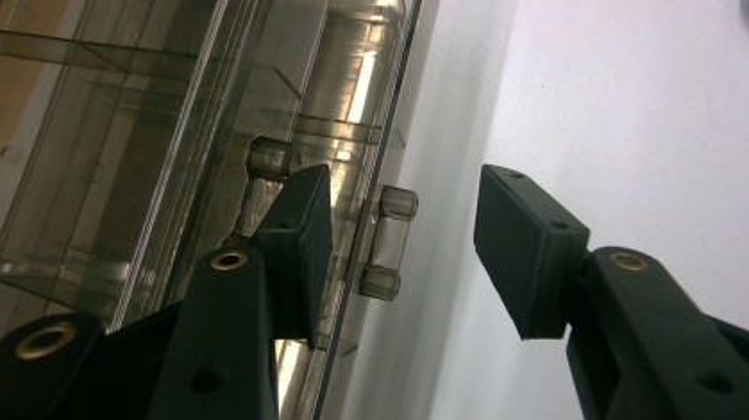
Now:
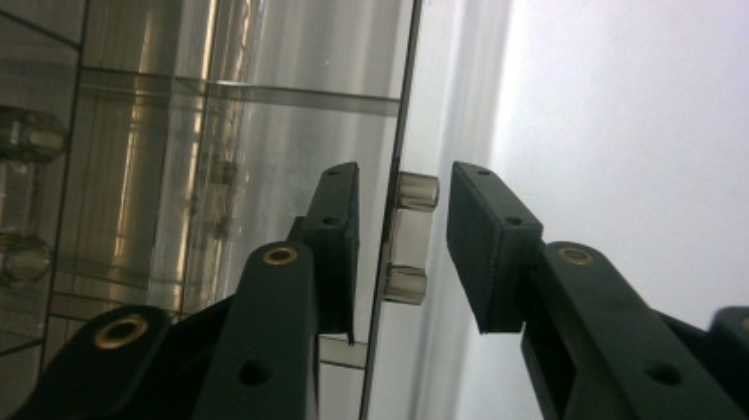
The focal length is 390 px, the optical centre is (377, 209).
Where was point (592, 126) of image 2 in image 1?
[692, 206]
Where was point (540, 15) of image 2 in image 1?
[643, 107]
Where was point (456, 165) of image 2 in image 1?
on the gripper
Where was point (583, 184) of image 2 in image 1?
[684, 258]
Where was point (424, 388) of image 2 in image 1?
out of view
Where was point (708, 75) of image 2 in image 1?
out of view
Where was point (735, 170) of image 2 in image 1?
out of view
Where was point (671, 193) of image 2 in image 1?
out of view
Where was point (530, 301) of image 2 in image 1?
on the gripper
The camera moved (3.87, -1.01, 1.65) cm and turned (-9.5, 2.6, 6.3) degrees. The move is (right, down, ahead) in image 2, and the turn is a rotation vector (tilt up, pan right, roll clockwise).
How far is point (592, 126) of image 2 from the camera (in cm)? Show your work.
Match in image 1: (692, 206)
Lens distortion: small
Corrected for the turn = (692, 206) rotated by (9.5, -2.6, -6.3) degrees = (665, 109)
Shift in x = 665 - 592 = 73 px
Pixels from centre = 665 - 377 = 288 px
Depth = (focal length × move right - pixels from centre × move ahead) / shift = (390 × 3.87 - 288 × 1.65) / 73 = (1509.3 - 475.2) / 73 = 1034.1 / 73 = 14.2 cm
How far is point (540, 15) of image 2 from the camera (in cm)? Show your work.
Match in image 1: (643, 107)
Lens distortion: small
Corrected for the turn = (643, 107) rotated by (9.5, -2.6, -6.3) degrees = (617, 9)
Shift in x = 617 - 540 = 77 px
Pixels from centre = 617 - 377 = 240 px
Depth = (focal length × move right - pixels from centre × move ahead) / shift = (390 × 3.87 - 240 × 1.65) / 77 = (1509.3 - 396) / 77 = 1113.3 / 77 = 14.5 cm
